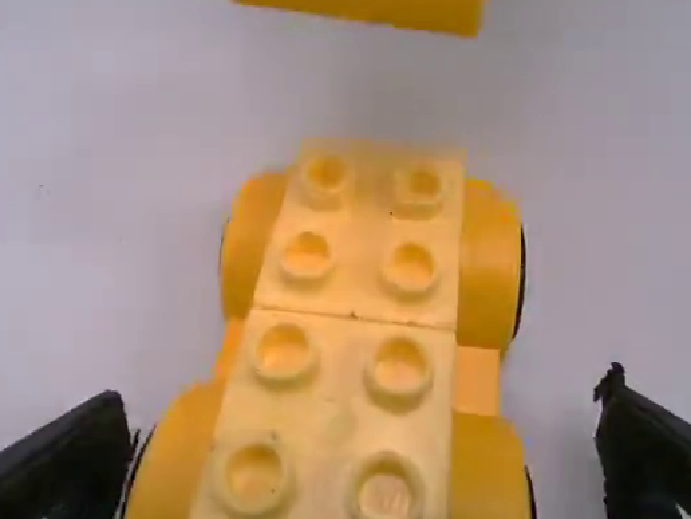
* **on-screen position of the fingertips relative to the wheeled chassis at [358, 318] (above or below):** below
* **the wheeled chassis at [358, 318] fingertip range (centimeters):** 2.6
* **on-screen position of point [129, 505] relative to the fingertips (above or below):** below
